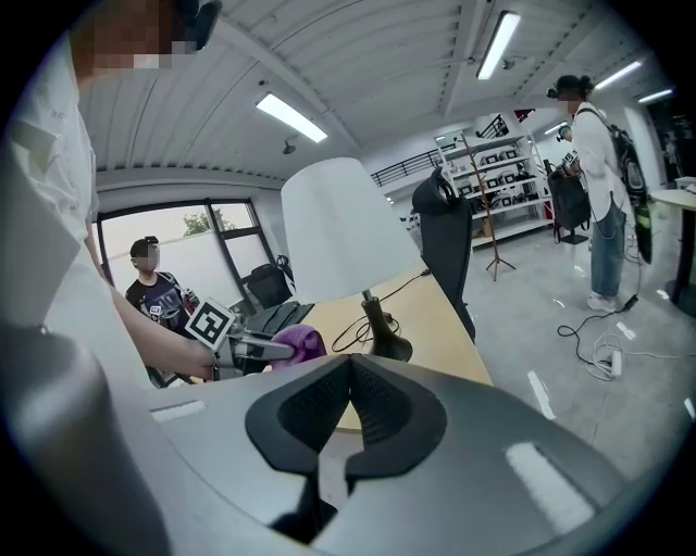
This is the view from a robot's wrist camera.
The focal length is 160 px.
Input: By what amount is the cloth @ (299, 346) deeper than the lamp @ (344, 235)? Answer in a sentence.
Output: Relative to the camera, the cloth @ (299, 346) is deeper than the lamp @ (344, 235) by 0.09 m.
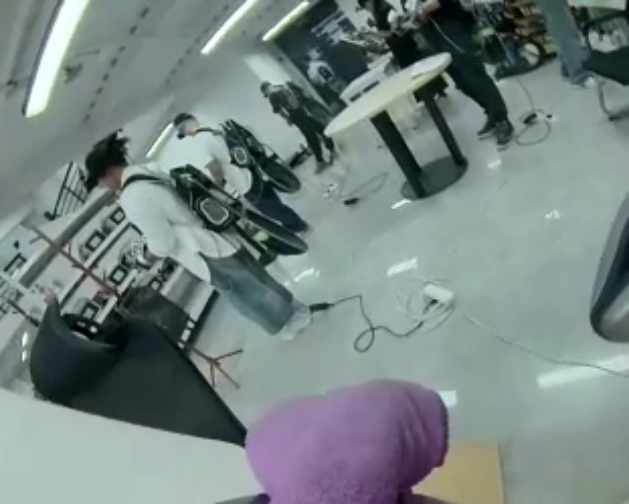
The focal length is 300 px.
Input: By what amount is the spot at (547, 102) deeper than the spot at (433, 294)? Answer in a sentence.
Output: Relative to the camera, the spot at (547, 102) is deeper than the spot at (433, 294) by 0.81 m.
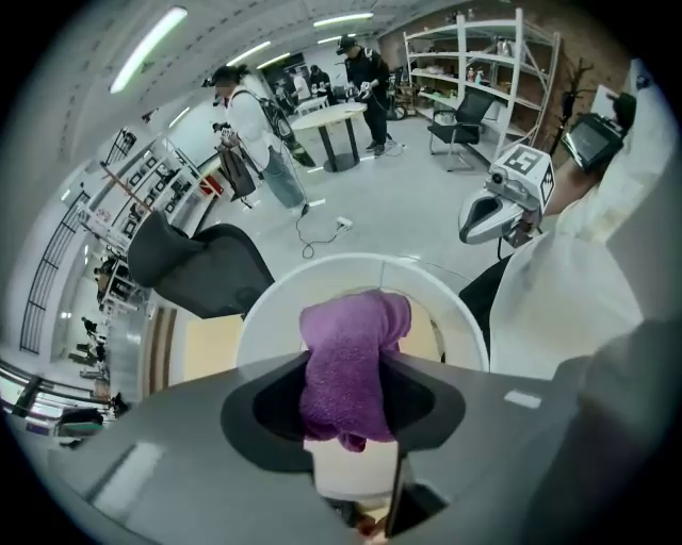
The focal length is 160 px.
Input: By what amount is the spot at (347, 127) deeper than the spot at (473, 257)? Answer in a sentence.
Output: Relative to the camera, the spot at (347, 127) is deeper than the spot at (473, 257) by 0.59 m.
